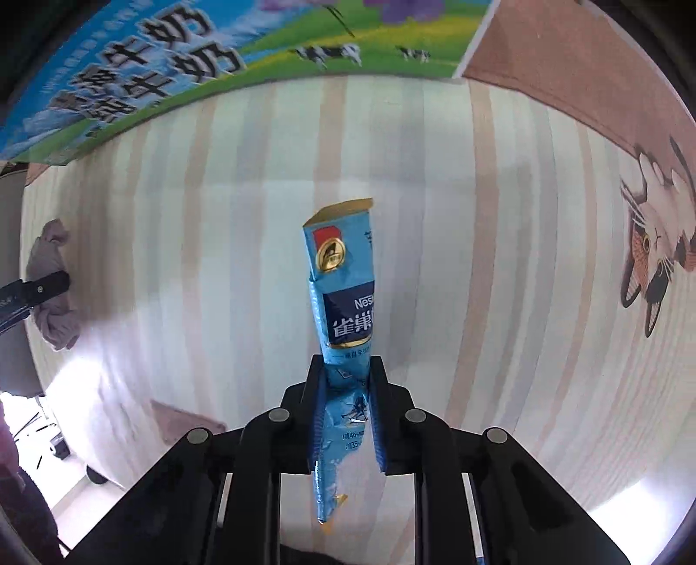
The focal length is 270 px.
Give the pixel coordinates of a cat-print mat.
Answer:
(653,252)

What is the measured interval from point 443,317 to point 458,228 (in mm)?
43

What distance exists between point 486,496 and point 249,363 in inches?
5.00

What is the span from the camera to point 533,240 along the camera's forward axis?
113mm

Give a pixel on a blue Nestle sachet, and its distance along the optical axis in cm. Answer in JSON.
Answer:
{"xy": [343, 278], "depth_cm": 7.8}

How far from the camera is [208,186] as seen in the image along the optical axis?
0.12m

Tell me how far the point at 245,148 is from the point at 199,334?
10.4 cm

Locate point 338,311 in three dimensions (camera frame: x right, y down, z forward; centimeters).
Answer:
(-0.2, 0.5, 8.2)

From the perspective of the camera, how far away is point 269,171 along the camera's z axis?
117mm

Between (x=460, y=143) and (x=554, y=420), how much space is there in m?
0.19

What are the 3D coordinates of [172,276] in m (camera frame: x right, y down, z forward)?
(-0.100, -0.011, 0.131)

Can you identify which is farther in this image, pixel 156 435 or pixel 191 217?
pixel 156 435

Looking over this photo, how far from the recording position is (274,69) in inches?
3.65

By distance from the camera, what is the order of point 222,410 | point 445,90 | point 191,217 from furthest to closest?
point 222,410 > point 191,217 > point 445,90

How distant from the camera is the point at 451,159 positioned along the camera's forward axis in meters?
0.11

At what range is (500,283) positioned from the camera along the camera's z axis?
11.8 cm

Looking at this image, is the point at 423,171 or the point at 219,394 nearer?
the point at 423,171

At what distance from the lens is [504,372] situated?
12.6 cm

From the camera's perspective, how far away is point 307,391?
8.5 cm
